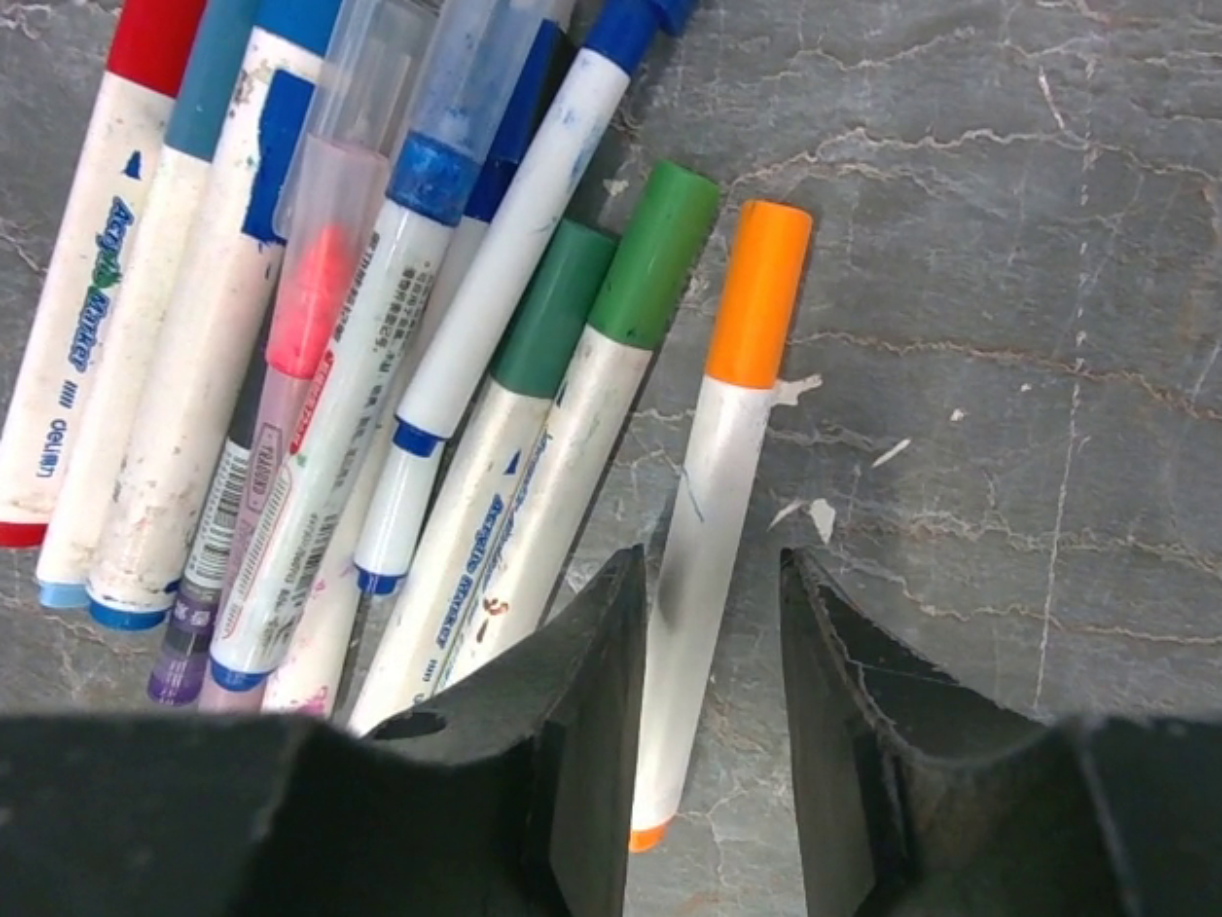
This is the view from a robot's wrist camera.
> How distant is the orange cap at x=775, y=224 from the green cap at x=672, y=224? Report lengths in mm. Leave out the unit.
17
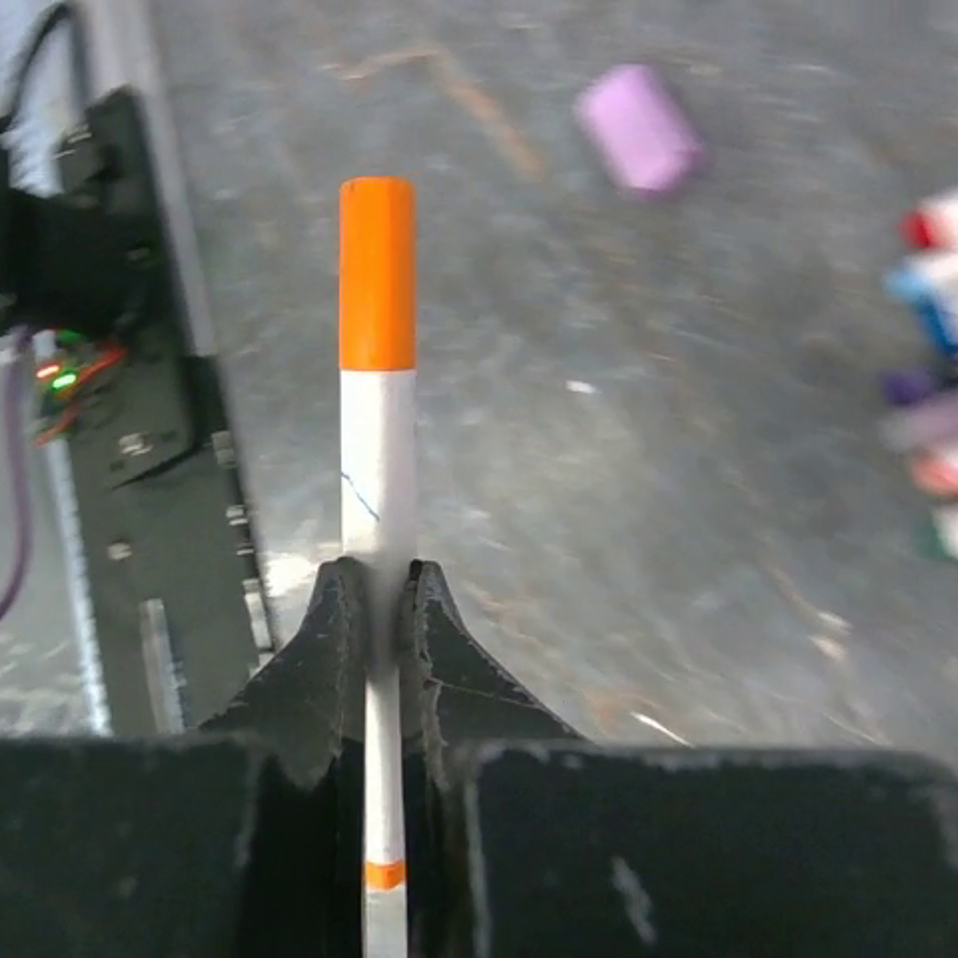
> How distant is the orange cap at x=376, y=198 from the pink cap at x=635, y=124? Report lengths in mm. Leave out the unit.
173
